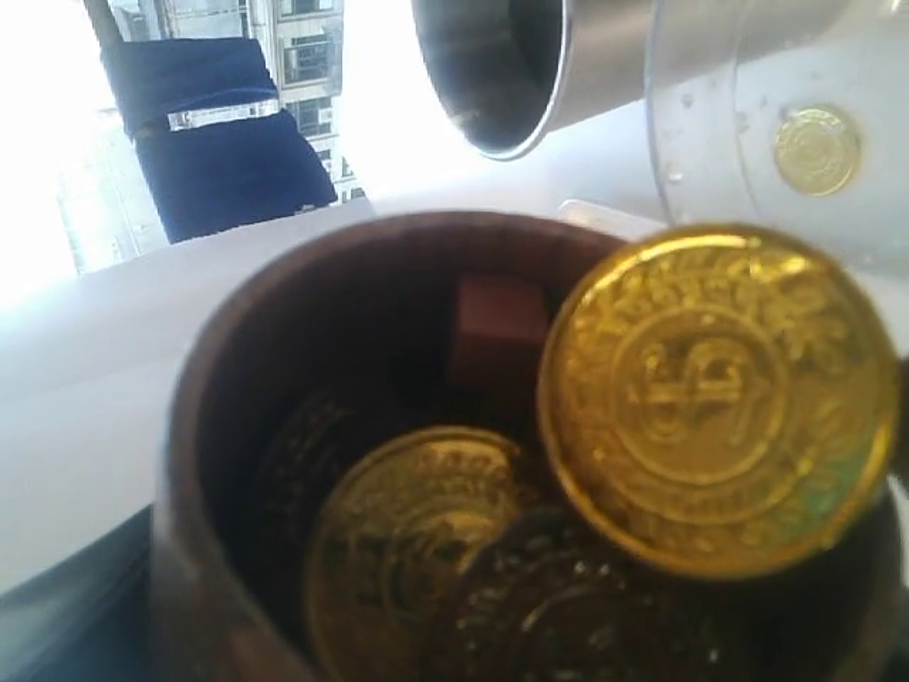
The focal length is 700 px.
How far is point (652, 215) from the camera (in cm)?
34.2
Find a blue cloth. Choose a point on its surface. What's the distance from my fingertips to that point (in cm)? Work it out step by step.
Where the fingertips would meet: at (462, 496), depth: about 12.0 cm
Blue cloth: at (219, 176), depth: about 129.2 cm
Ahead = object depth - fingertip depth = 129.2 - 12.0 = 117.2 cm
Right of the fingertips: about -43.0 cm
Down from the fingertips: about -27.7 cm
Total distance = sqrt(ahead^2 + right^2 + down^2) = sqrt(117.2^2 + (-43.0)^2 + (-27.7)^2) = 127.9 cm
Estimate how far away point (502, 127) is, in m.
0.216
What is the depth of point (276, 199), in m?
1.285
